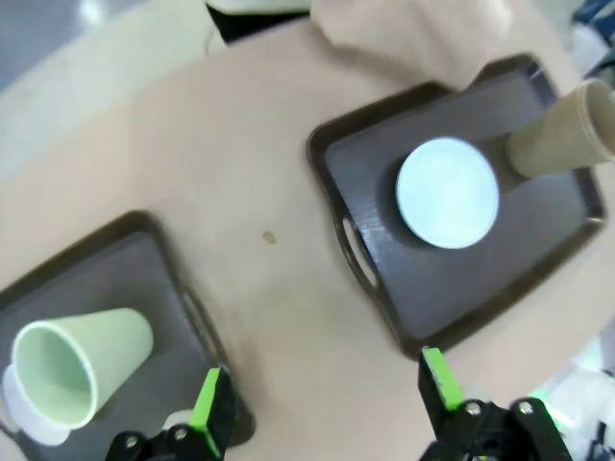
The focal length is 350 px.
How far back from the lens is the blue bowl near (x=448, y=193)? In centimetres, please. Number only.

36.3

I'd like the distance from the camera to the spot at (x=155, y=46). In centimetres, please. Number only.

109.2

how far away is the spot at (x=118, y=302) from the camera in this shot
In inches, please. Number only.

13.6

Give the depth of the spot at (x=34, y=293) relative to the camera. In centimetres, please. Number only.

32.7

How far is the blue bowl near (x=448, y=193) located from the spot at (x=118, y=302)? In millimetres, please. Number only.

385

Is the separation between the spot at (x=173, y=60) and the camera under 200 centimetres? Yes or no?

Yes.

